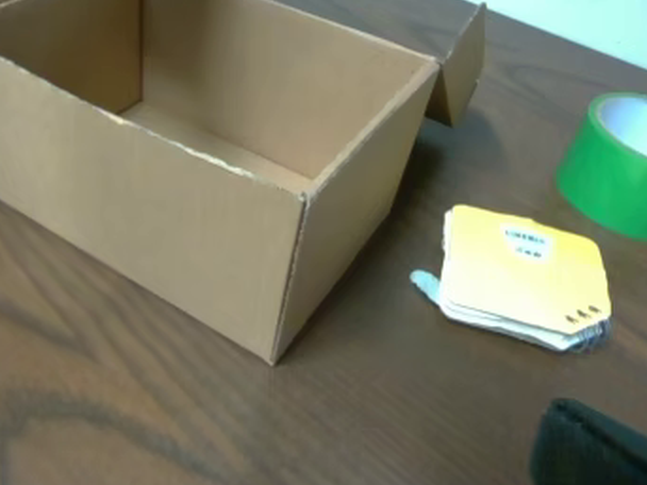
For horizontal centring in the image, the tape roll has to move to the left.
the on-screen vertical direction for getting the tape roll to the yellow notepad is down
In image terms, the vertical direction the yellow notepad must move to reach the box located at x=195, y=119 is up.
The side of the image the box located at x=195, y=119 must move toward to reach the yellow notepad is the right.
